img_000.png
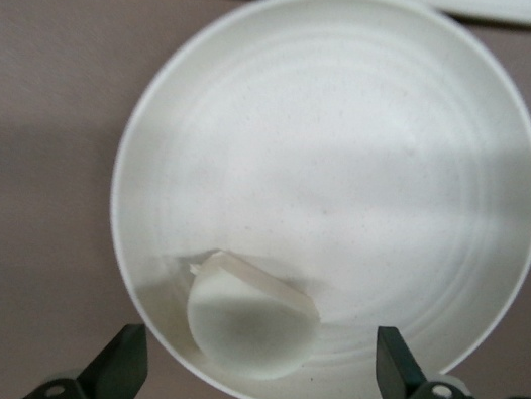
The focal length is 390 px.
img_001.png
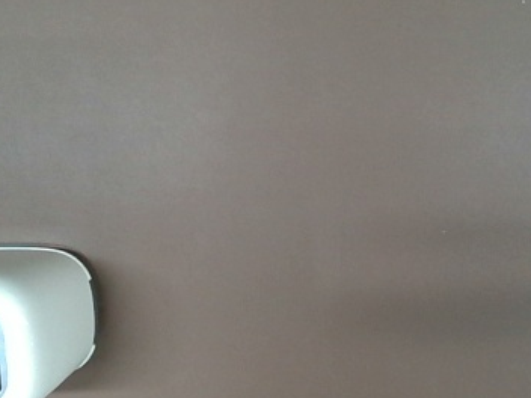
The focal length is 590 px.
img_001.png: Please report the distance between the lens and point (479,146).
60.8cm
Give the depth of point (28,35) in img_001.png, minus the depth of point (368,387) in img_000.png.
41.0cm
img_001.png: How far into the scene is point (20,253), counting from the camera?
59.2cm
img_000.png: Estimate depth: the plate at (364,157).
19.4cm
